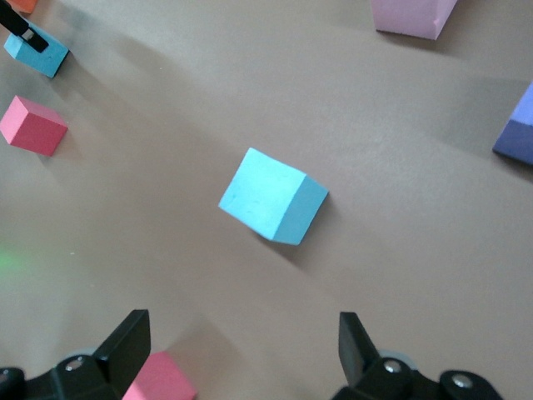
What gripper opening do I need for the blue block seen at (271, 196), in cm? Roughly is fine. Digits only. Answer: 8
